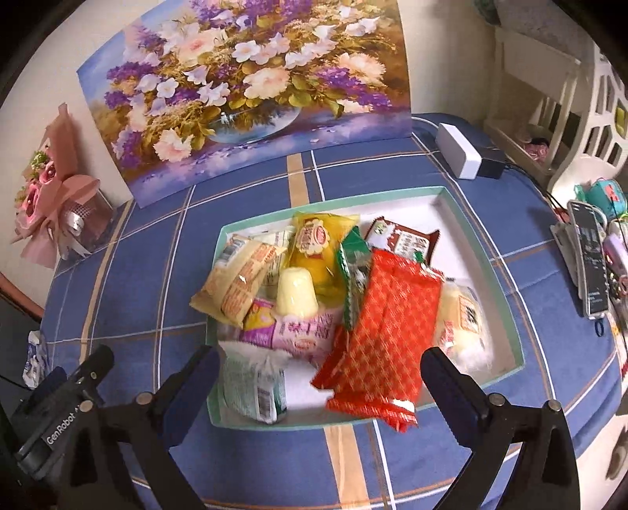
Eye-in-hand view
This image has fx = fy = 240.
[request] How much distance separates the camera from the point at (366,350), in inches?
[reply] around 5.7 in
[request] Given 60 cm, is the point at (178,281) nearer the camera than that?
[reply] yes
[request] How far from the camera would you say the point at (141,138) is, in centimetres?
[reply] around 30.9 cm
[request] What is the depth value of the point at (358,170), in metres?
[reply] around 0.345 m
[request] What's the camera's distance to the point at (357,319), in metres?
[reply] around 0.159 m
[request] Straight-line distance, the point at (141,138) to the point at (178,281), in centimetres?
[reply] around 30.5 cm
